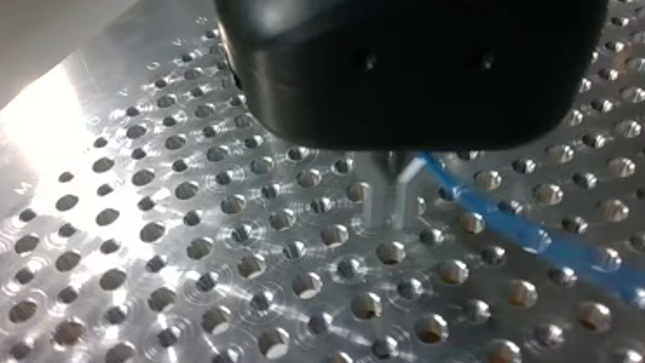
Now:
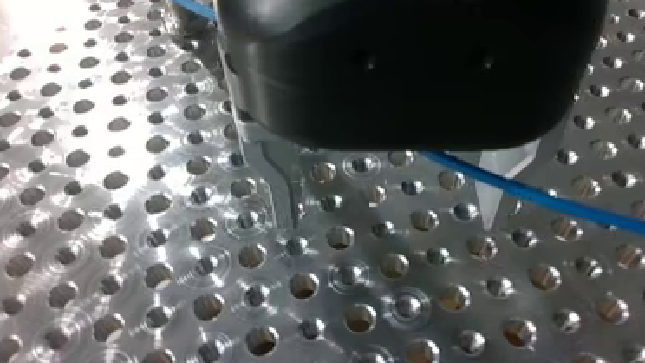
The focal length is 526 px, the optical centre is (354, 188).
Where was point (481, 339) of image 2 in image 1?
out of view
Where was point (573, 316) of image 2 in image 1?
out of view
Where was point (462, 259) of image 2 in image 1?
out of view
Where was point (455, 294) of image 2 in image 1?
out of view
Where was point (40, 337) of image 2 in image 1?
out of view
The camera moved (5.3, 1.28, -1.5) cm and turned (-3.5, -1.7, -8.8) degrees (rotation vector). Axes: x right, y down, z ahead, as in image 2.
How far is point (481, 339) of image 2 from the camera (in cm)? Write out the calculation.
In image 1: out of view, so can't triangulate
Depth ≈ 14.8 cm
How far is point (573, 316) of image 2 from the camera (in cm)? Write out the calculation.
In image 1: out of view, so can't triangulate
Depth ≈ 15.2 cm
